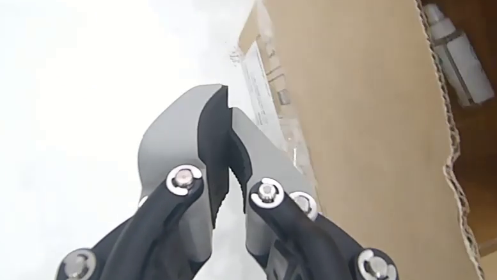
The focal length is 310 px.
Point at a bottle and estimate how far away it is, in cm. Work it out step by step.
Pixel: (455, 53)
Endpoints: (430, 3), (478, 103)
Size in the image = sqrt((478 - 430)^2 + (103 - 3)^2) = 111 px
Real size: about 13.4 cm
Distance from the camera = focal length * real size / size in the image = 310 * 13.4 / 111 = 37.4 cm
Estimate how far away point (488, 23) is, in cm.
35.1
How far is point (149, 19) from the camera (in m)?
0.36
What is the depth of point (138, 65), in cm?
35.6
